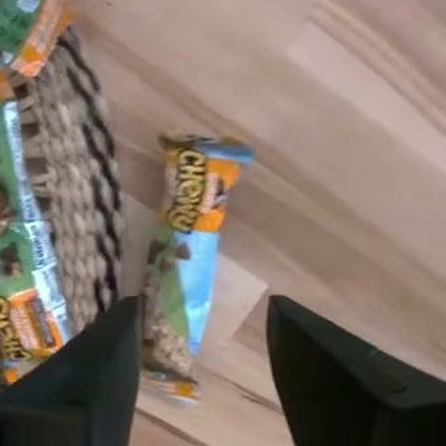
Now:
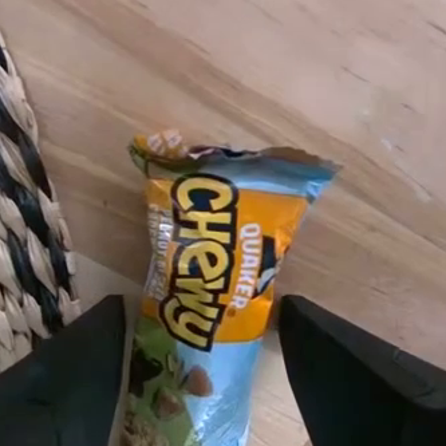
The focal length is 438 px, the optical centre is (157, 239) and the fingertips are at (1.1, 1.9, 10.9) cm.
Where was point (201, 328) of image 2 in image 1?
[187, 222]
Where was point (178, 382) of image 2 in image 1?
[174, 251]
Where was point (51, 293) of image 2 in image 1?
[109, 212]
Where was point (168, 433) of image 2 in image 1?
[166, 281]
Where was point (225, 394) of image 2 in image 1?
[198, 259]
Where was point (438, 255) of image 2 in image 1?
[318, 208]
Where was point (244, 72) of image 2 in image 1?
[213, 103]
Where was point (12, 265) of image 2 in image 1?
[91, 195]
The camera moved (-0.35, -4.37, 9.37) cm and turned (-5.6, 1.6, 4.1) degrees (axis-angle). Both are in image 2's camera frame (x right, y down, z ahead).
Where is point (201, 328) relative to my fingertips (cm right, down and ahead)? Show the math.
In image 1: (187, 222)
Lens distortion: small
Corrected for the turn = (187, 222) rotated by (5.6, -1.6, -4.1) degrees = (172, 177)
Parallax in y = 177 - 328 = -151 px
Pixels from centre = 177 - 239 = -62 px
Depth = (focal length × move down - pixels from centre × move ahead) / parallax = (438 × (-4.37) - (-62) × 9.37) / (-151) = (-1914.06 - (-580.94)) / (-151) = -1333.12 / (-151) = 8.8 cm
Right of the camera = (x - centre x) × depth / focal length = (201 - 157) × 8.8 / 438 = 0.9 cm
Down from the camera = (y - centre y) × depth / focal length = (328 - 239) × 8.8 / 438 = 1.8 cm
Offset = (right, down, depth) - fingertips = (0.9, 1.8, 8.8) - (1.1, 1.9, 10.9) = (-0.2, -0.1, -2.1) cm
Between the fingers? yes
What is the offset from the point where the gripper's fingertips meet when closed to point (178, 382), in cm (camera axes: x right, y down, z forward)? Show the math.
In image 1: (174, 251)
Lens distortion: small
Corrected for the turn = (174, 251) rotated by (5.6, -1.6, -4.1) degrees = (161, 207)
Parallax in y = 207 - 382 = -175 px
Pixels from centre = 207 - 239 = -32 px
Depth = (focal length × move down - pixels from centre × move ahead) / parallax = (438 × (-4.37) - (-32) × 9.37) / (-175) = (-1914.06 - (-299.84)) / (-175) = -1614.22 / (-175) = 9.2 cm
Right of the camera = (x - centre x) × depth / focal length = (178 - 157) × 9.2 / 438 = 0.4 cm
Down from the camera = (y - centre y) × depth / focal length = (382 - 239) × 9.2 / 438 = 3.0 cm
Offset = (right, down, depth) - fingertips = (0.4, 3.0, 9.2) - (1.1, 1.9, 10.9) = (-0.7, 1.1, -1.7) cm
Between the fingers? yes
